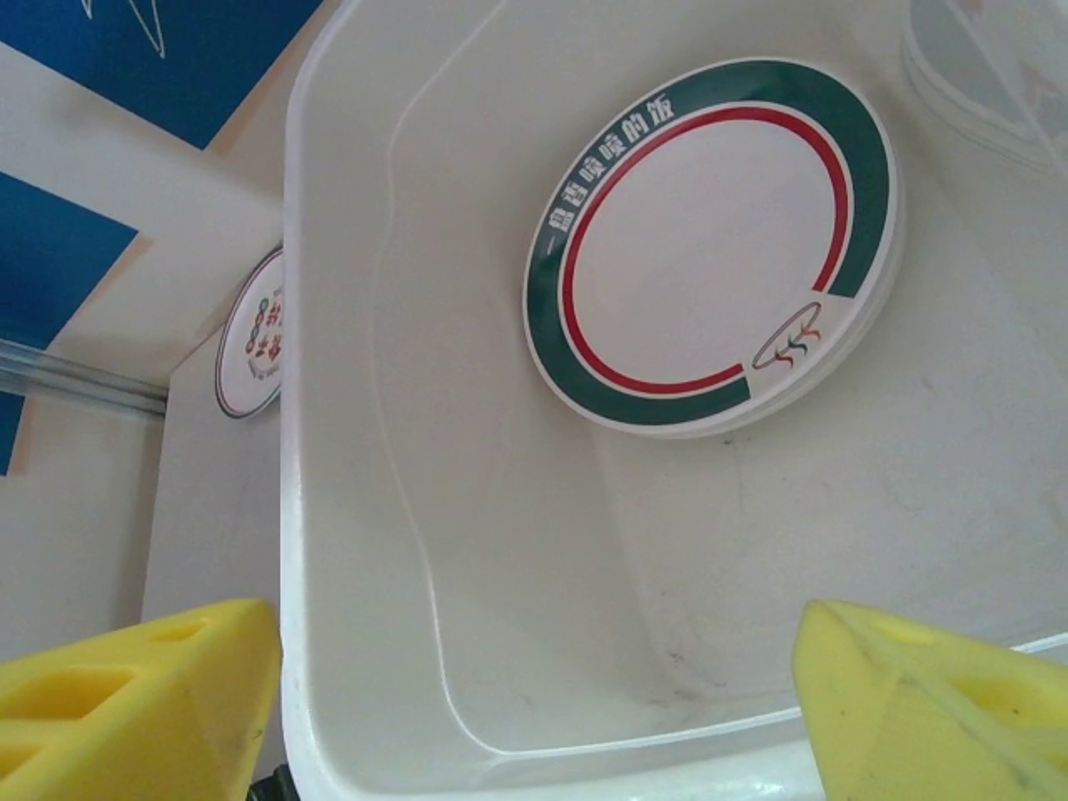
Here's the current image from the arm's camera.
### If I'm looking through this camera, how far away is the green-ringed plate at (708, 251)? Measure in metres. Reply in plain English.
From the lens, the green-ringed plate at (708, 251) is about 0.304 meters away.

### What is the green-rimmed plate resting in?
A white plastic tub.

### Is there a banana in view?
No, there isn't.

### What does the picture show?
A view between two yellow gripper fingers of a white plastic tub holding a plate with a green and red rim, with another patterned plate partly visible outside the tub.

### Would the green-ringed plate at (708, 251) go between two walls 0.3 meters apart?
Yes.

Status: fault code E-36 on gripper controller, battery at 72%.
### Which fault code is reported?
The reported fault code is E-36.

